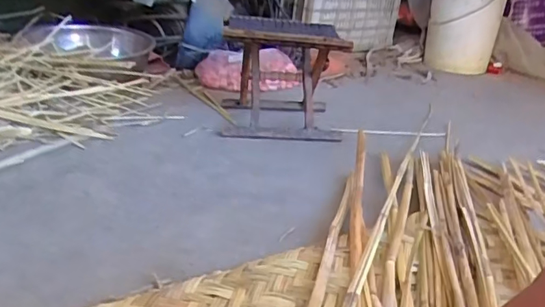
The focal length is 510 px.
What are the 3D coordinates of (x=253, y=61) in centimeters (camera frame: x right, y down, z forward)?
(-4.5, -21.8, 122.7)

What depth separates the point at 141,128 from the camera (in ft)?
3.99

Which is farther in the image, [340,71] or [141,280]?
[340,71]

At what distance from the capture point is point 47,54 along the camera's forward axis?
1.26 metres

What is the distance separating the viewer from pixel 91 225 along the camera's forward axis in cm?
82.7

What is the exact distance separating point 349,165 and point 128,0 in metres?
0.78

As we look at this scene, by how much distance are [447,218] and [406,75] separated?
90.7 centimetres

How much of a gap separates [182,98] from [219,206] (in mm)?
607

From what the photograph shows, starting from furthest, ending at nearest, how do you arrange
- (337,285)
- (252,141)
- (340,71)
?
(340,71)
(252,141)
(337,285)

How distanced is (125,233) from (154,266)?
0.285ft

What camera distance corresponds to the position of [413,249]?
2.550ft

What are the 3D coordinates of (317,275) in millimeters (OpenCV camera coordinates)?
(63, 169, 701)

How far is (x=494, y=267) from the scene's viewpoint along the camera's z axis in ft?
2.49

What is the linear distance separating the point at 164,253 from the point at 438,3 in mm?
1178

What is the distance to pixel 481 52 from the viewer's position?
1655mm

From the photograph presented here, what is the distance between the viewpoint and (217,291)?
0.67 m

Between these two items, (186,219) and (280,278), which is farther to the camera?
(186,219)

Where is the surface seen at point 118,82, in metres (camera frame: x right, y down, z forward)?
(-0.380, -0.176, 1.281)

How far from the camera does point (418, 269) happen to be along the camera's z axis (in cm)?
73.8

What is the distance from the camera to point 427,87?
64.13 inches

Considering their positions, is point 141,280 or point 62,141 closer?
point 141,280

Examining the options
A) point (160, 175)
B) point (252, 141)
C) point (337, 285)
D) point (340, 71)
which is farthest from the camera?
point (340, 71)

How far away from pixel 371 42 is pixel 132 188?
111.6 centimetres
